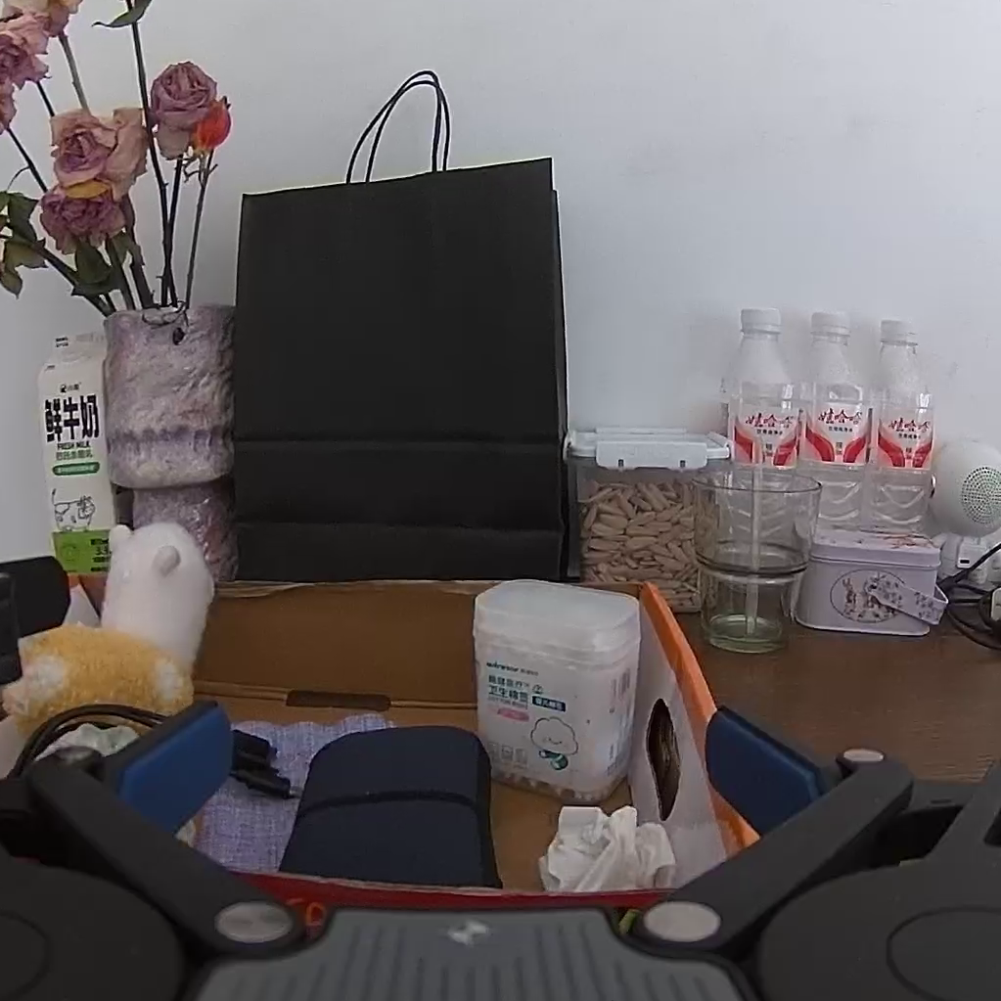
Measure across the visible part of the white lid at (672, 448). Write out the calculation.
Physical span ≈ 11.4 cm
Edge pixels: (567, 447), (729, 450)
Apparent span = √((729 − 567)² + (450 − 447)²) = 162 px
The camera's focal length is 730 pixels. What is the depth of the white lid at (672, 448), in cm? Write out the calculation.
Distance from the camera = focal length × physical span / apparent span = 730 × 11.4 / 162 = 51.4 cm
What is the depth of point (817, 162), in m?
0.507
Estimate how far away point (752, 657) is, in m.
0.431
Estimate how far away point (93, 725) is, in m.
0.245
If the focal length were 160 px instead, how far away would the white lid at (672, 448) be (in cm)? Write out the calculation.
Distance from the camera = focal length × physical span / apparent span = 160 × 11.4 / 162 = 11.3 cm
